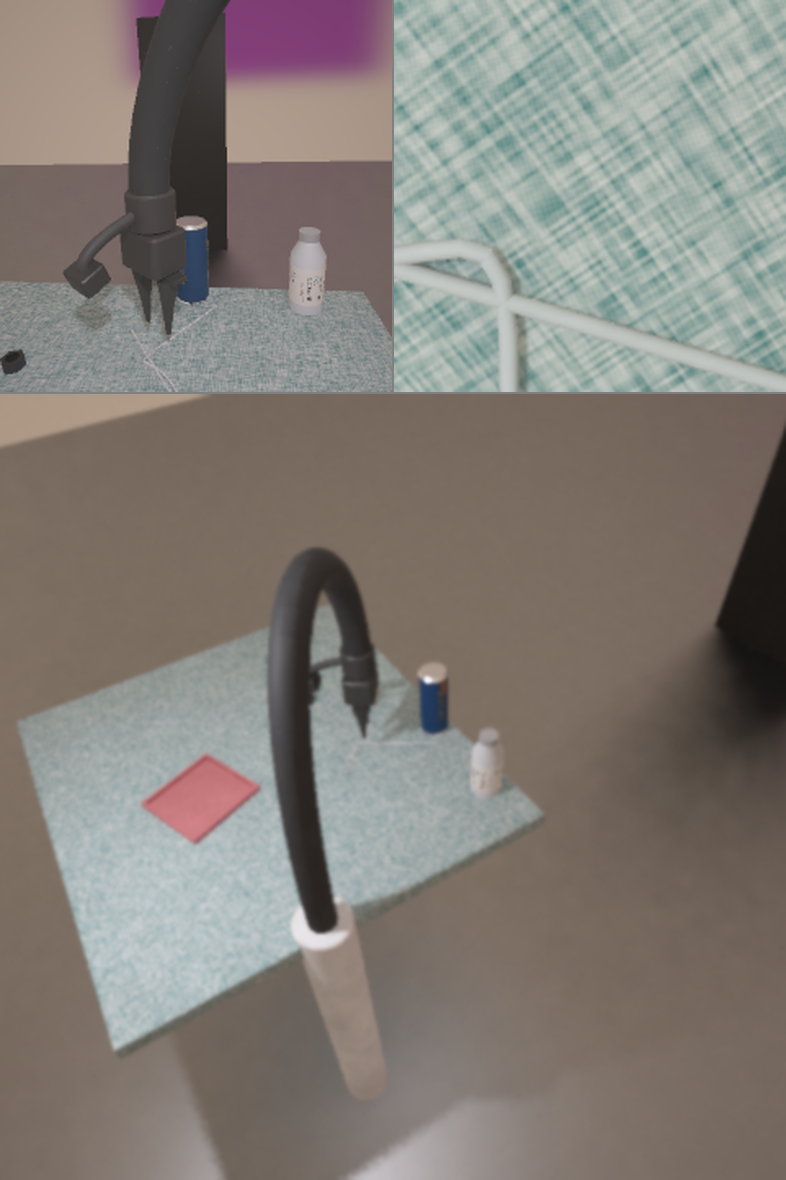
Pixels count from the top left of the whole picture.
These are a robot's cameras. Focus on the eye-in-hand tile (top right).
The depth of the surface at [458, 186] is 0.14 metres.
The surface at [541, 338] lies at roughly 0.15 metres from the camera.
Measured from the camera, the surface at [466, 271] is 0.15 metres away.
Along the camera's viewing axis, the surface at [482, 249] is 0.14 metres out.
